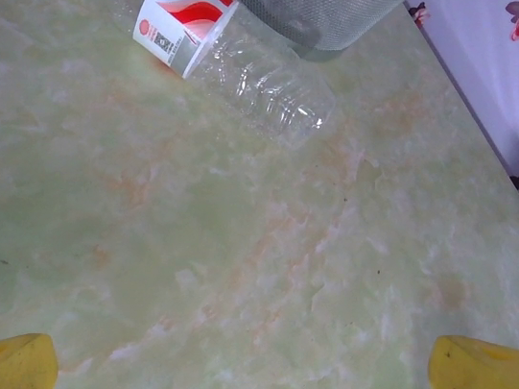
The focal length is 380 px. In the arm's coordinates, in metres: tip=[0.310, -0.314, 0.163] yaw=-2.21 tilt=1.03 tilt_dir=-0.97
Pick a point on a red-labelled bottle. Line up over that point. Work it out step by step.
Red-labelled bottle: pixel (237, 60)
Going straight down, the gripper lands at: (116, 359)
Offset right in the picture: about 0.041 m
Offset up in the picture: about 0.195 m
Picture right, in the arm's axes = (cos(yaw), sin(yaw)) = (cos(-2.21), sin(-2.21)) = (-0.597, -0.803)
Picture up, in the arm's axes = (-sin(yaw), cos(yaw)) = (0.803, -0.597)
Move = offset right * picture right + offset up * picture up = 0.041 * (-0.597, -0.803) + 0.195 * (0.803, -0.597) = (0.132, -0.149) m
New position = tip + move = (0.310, -0.314) + (0.132, -0.149) = (0.442, -0.463) m
Distance to move = sqrt(0.132^2 + (-0.149)^2) = 0.199 m
Lined up already (within 0.02 m)? 0.199 >= 0.02, so no
